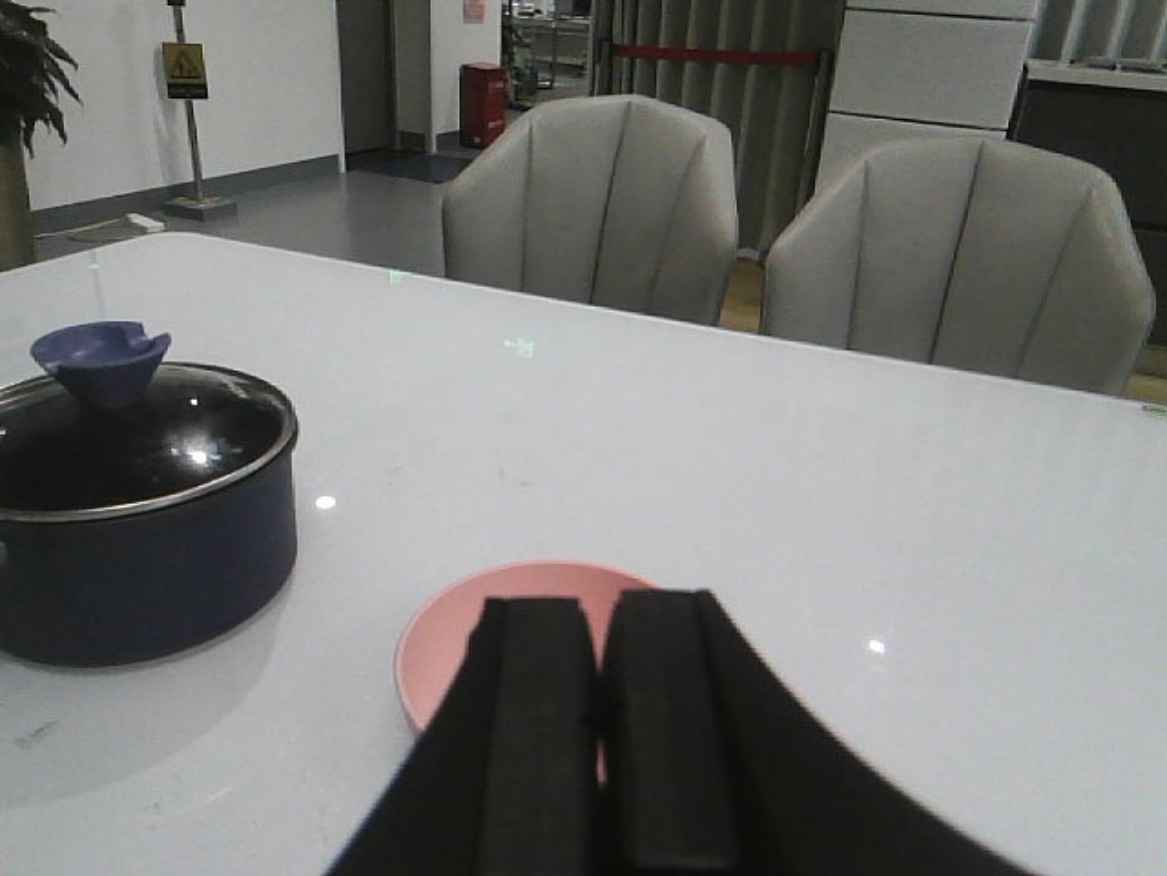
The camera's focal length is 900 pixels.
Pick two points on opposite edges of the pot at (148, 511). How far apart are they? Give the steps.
Real span ≈ 15.9 cm
Edge pixels: (148, 340), (148, 657)
Span in the image = 657 - 340 = 317 px
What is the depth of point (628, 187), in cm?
137.5
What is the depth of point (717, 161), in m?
1.295
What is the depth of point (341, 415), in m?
0.698
